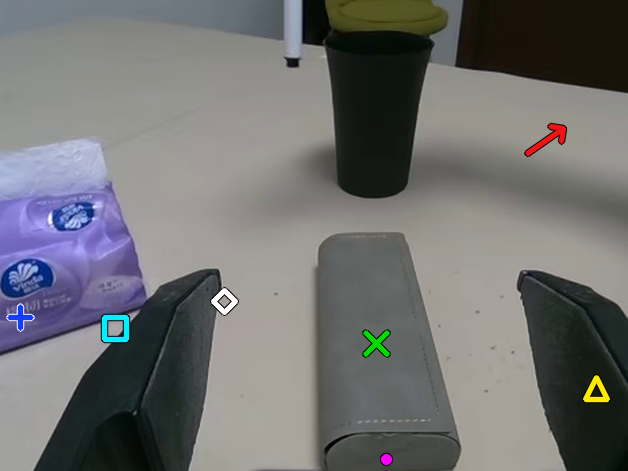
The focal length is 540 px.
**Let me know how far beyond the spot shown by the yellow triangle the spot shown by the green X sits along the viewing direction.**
About 16.8 cm.

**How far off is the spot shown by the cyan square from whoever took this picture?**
About 30.9 cm.

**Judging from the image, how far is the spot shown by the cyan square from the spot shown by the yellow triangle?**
About 27.7 cm.

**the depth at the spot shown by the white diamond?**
About 32.9 cm.

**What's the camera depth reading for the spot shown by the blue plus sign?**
About 28.7 cm.

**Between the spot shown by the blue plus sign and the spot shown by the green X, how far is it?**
About 19.1 cm.

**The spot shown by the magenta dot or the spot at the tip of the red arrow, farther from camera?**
The spot at the tip of the red arrow.

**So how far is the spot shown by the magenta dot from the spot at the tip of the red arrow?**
About 46.2 cm.

